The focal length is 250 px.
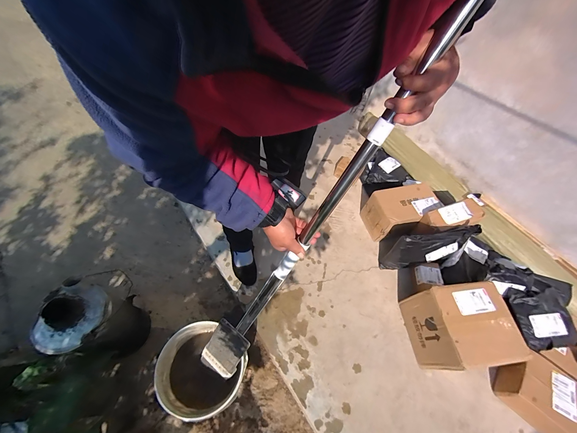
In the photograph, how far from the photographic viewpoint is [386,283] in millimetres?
1069

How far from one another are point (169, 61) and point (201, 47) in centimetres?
3.9

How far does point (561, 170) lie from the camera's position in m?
0.98

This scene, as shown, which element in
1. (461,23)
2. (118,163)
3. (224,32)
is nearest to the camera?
(224,32)

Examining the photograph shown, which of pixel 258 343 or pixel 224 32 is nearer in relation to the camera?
pixel 224 32

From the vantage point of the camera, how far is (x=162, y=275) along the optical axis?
1.12 m

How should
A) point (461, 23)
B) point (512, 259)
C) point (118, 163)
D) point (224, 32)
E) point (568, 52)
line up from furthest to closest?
point (118, 163) > point (512, 259) > point (568, 52) > point (461, 23) > point (224, 32)

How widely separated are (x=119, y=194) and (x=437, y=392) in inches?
66.05

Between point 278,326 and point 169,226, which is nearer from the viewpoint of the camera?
point 278,326

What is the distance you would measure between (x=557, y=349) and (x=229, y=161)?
1293 millimetres

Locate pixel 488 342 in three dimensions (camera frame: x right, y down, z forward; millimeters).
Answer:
(614, 388, 765)

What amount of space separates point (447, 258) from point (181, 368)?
110.0 centimetres

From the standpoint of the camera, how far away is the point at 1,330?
0.91 m

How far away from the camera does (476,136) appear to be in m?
1.17

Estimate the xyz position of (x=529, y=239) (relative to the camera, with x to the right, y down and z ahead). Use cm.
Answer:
(111.5, 10.4, 114.8)

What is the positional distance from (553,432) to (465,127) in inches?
47.27

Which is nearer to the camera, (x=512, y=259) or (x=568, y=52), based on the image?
(x=568, y=52)

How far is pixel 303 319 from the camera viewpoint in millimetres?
961

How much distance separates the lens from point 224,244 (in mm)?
1085

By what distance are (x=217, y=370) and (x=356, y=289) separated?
60.4cm

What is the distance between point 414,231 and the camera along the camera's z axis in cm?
110.6

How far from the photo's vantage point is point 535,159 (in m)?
1.03

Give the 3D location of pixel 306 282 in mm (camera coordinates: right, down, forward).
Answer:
(76, 276, 1045)
